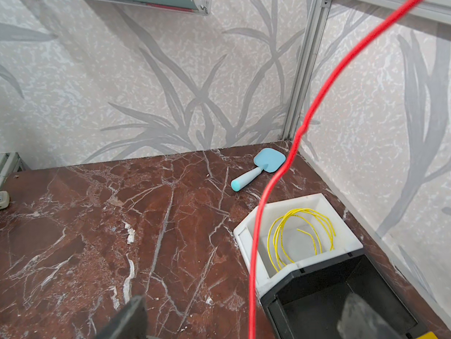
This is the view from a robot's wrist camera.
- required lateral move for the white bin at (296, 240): Right
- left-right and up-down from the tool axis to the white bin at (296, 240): 11.1 cm right and 25.7 cm down
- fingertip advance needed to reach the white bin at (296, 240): 30.7 cm
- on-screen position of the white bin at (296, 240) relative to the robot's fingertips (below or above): Above
